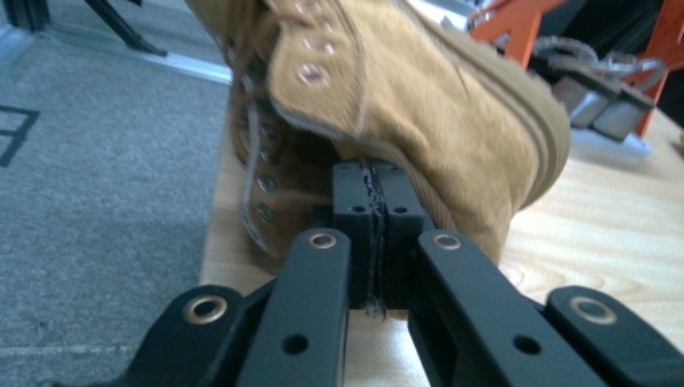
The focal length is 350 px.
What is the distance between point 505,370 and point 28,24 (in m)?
1.453

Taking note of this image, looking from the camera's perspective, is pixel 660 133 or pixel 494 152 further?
pixel 660 133

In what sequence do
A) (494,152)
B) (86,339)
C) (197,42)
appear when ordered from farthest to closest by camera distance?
(197,42) → (86,339) → (494,152)

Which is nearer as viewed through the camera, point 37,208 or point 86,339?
point 86,339

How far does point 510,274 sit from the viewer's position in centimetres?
21.2

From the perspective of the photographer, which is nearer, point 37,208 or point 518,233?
point 518,233

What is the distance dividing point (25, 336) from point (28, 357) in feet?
0.124

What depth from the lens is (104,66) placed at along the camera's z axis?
106.8 centimetres

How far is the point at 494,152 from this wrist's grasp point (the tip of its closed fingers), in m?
0.043

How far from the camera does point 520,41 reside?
37.9cm

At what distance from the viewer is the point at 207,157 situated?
0.996 metres

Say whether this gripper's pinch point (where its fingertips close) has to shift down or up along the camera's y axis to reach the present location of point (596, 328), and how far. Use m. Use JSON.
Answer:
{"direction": "down", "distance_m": 0.019}

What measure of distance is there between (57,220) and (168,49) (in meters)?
0.774

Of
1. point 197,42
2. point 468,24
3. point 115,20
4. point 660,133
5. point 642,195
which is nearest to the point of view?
point 642,195

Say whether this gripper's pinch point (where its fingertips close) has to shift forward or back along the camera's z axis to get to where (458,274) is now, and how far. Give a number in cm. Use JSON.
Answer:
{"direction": "back", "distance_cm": 4.6}

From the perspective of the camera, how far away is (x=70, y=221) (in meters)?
0.743

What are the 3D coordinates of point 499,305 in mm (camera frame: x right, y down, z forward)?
(26, 19, 58)

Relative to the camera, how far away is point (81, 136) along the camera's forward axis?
2.907 ft

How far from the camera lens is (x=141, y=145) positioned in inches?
36.84

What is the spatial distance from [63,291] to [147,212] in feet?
0.747

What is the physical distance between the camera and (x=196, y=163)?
968 millimetres

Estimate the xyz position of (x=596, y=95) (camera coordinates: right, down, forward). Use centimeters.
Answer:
(26.7, -10.2, 36.4)

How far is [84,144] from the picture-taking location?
0.873 metres

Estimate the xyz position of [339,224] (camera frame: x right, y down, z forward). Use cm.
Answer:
(-0.1, 0.8, 8.5)

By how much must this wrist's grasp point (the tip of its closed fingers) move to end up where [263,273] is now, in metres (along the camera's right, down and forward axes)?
(-0.043, 0.033, 0.039)

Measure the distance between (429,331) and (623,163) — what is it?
1.535 feet
